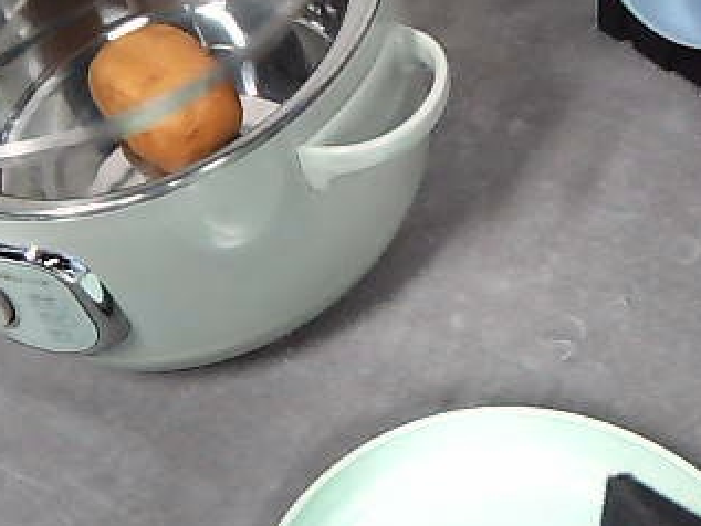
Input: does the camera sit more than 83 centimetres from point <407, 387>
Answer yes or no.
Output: no
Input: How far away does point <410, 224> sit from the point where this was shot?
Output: 49.8 centimetres
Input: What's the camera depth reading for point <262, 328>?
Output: 43.0 centimetres
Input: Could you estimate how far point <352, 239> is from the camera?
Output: 41.9 centimetres
